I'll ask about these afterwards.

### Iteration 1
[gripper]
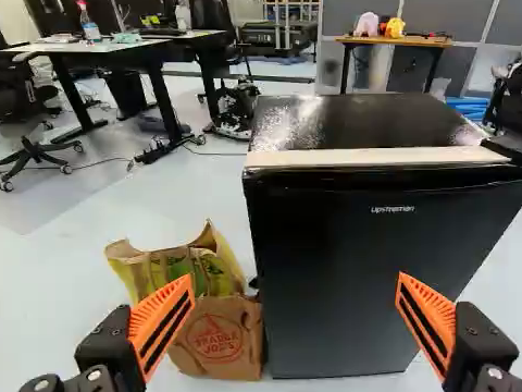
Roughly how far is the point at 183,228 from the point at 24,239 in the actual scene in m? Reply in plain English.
The estimated distance from the point at 24,239 to the point at 183,228 is 0.9 m.

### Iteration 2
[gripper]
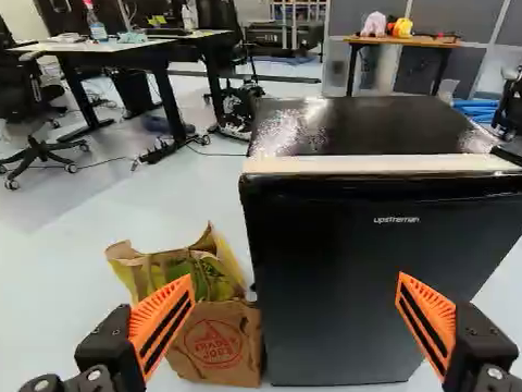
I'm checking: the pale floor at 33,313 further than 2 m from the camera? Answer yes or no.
No.
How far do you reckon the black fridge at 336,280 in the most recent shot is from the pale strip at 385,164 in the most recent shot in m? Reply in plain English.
The actual distance between the black fridge at 336,280 in the most recent shot and the pale strip at 385,164 in the most recent shot is close to 0.2 m.
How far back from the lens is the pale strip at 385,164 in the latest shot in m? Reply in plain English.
The camera is separated from the pale strip at 385,164 in the latest shot by 0.4 m.

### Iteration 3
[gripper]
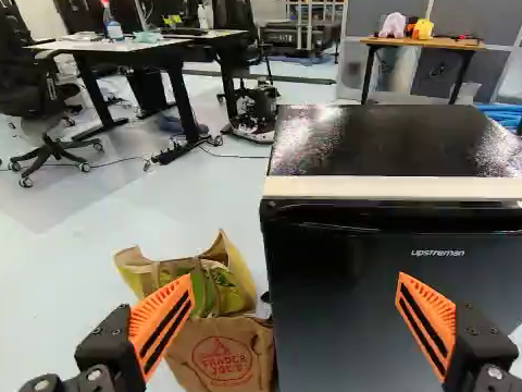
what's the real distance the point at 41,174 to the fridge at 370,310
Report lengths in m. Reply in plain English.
In the real scene, the point at 41,174 and the fridge at 370,310 are separated by 2.6 m, point to point.
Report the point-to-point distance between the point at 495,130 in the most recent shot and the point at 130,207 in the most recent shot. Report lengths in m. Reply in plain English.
The real-world distance between the point at 495,130 in the most recent shot and the point at 130,207 in the most recent shot is approximately 1.8 m.
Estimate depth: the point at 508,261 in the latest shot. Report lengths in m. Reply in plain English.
From where the picture was taken, the point at 508,261 in the latest shot is about 0.3 m away.
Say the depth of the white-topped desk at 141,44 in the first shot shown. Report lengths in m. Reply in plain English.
Looking through the camera, the white-topped desk at 141,44 in the first shot shown is about 1.7 m away.
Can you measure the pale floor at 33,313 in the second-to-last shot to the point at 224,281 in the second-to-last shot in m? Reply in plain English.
Straight-line distance, the pale floor at 33,313 in the second-to-last shot to the point at 224,281 in the second-to-last shot: 0.8 m.
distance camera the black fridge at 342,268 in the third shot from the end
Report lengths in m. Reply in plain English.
The estimated depth of the black fridge at 342,268 in the third shot from the end from the camera is 0.5 m.
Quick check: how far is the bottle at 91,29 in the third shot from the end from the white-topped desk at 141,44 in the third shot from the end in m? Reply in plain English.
The distance of the bottle at 91,29 in the third shot from the end from the white-topped desk at 141,44 in the third shot from the end is about 0.5 m.
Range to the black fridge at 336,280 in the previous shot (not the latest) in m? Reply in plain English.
The camera sees the black fridge at 336,280 in the previous shot (not the latest) at a depth of 0.5 m.
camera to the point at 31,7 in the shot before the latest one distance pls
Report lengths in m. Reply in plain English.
Seen from the camera, the point at 31,7 in the shot before the latest one lies at a depth of 4.3 m.
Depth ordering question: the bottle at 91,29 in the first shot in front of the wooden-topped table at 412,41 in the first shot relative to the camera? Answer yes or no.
Yes.
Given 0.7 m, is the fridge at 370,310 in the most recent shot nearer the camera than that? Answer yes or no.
Yes.
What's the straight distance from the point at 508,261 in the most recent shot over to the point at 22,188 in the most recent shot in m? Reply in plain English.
The distance of the point at 508,261 in the most recent shot from the point at 22,188 in the most recent shot is about 2.7 m.
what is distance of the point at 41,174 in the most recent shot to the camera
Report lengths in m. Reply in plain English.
The distance from the camera to the point at 41,174 in the most recent shot is 2.2 m.
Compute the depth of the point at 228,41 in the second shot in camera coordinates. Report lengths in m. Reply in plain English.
The point at 228,41 in the second shot appears at a camera distance of 2.2 m.
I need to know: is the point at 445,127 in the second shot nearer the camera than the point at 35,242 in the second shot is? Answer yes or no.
Yes.
